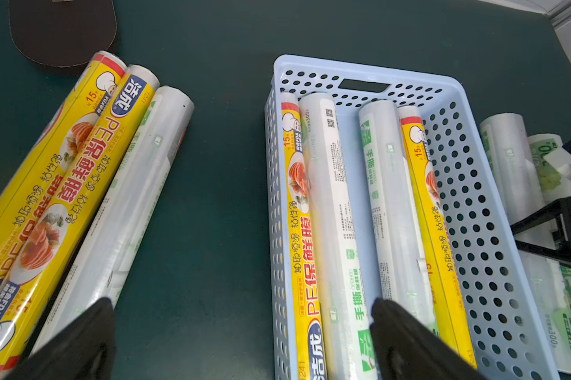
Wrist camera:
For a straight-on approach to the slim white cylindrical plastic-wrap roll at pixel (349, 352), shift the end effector 0.10 m right and 0.17 m down.
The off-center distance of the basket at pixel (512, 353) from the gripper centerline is 0.27 m right.
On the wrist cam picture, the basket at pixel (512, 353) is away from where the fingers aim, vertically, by 0.20 m down.
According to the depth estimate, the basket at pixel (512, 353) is 0.27 m from the camera.
